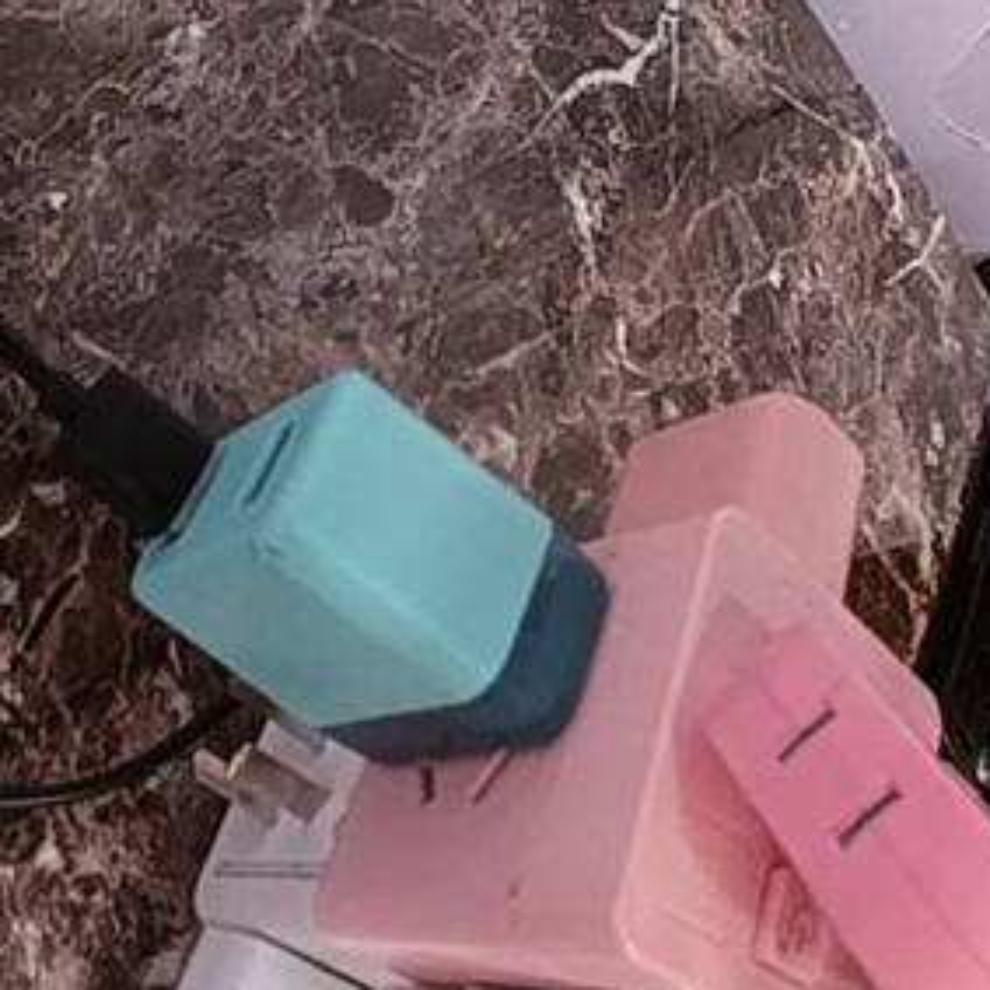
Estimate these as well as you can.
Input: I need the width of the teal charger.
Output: 2.0 in
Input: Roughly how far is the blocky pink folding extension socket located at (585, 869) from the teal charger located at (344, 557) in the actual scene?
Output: 1.7 in
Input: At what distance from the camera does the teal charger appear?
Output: 5.0 in
